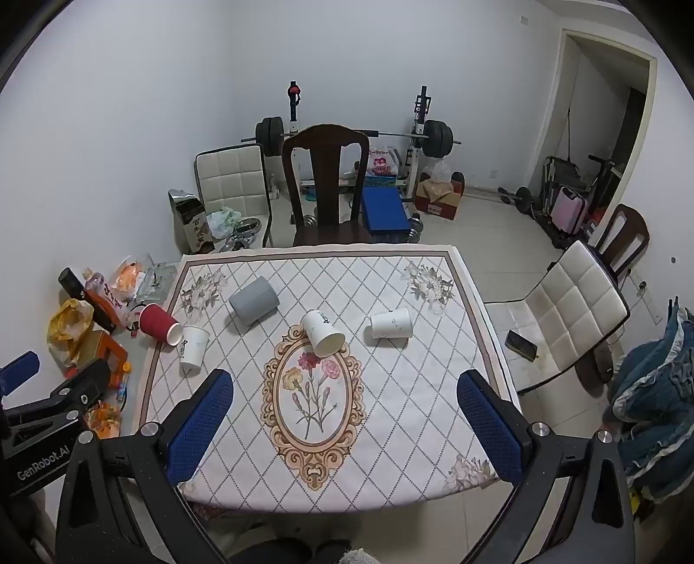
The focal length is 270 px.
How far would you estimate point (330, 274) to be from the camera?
2.403 ft

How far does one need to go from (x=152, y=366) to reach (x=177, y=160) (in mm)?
1020

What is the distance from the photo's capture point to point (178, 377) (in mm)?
523

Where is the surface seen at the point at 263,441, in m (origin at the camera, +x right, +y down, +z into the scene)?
(-0.161, 0.288, 0.454)

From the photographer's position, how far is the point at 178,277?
0.72 meters

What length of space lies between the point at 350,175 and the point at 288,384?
2.02 meters

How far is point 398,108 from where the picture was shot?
5.931 feet

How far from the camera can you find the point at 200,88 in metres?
1.03

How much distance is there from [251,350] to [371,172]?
180.8 cm

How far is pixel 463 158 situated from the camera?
219.2 centimetres

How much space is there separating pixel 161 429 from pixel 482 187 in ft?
10.18

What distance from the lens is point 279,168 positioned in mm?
2128

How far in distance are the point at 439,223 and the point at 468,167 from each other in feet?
2.74

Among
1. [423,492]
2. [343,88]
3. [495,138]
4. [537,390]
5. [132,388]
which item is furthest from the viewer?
[495,138]

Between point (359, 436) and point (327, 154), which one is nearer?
point (359, 436)

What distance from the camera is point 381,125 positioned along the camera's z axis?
193.1 cm

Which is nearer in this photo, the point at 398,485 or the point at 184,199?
the point at 398,485

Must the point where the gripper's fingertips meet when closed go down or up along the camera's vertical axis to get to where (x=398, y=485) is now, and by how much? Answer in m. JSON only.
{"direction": "down", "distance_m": 0.322}

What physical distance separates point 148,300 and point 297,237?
0.84 m

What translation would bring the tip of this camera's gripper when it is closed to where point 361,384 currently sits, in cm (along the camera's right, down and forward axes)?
(3.4, 15.2, 40.9)

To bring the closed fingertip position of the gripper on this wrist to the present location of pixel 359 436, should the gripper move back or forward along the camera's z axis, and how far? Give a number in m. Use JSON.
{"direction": "forward", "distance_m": 0.339}

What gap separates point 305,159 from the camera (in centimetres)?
214.8

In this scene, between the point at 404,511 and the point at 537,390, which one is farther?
the point at 537,390

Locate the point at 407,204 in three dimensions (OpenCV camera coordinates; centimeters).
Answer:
(54.8, -79.1, 222.7)

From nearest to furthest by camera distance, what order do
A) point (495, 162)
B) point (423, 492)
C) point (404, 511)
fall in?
1. point (423, 492)
2. point (404, 511)
3. point (495, 162)

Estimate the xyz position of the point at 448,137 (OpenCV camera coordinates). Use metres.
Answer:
(0.783, -1.188, 1.656)

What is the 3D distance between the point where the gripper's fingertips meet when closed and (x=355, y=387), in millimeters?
436
